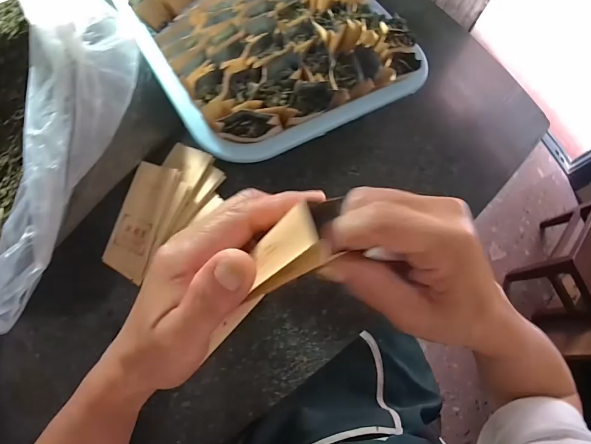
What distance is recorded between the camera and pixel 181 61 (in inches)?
12.03

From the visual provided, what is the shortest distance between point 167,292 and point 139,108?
0.22 m

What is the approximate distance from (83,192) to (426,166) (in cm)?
36.2

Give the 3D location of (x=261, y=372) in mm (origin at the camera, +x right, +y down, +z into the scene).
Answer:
(-30, 141, 332)

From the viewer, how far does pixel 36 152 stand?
22.1 centimetres

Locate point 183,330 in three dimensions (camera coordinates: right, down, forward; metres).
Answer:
(-0.050, 0.049, 0.157)

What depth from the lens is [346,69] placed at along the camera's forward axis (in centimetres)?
31.0

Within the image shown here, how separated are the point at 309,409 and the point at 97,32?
44.7cm

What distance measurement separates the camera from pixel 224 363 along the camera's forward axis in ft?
1.09

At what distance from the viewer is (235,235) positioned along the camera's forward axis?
0.609 feet

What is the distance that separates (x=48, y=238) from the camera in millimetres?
225

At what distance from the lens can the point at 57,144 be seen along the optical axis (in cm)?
22.7

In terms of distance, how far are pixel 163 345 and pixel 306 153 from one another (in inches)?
11.16

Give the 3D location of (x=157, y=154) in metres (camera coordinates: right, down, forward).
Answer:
(-0.144, -0.072, 0.372)

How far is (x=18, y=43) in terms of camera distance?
0.26 m

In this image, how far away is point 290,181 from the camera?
0.39 metres

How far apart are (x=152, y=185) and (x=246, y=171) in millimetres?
99
